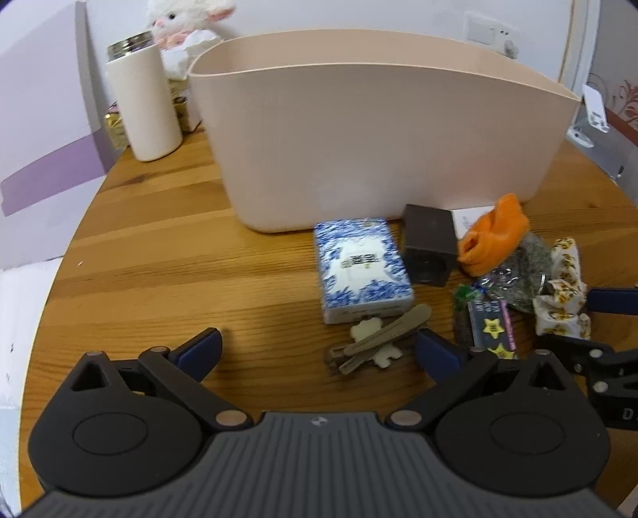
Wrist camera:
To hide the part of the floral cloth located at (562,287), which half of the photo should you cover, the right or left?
Right.
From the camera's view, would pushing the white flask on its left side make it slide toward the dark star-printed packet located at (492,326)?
Yes.
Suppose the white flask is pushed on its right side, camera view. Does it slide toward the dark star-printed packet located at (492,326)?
No.
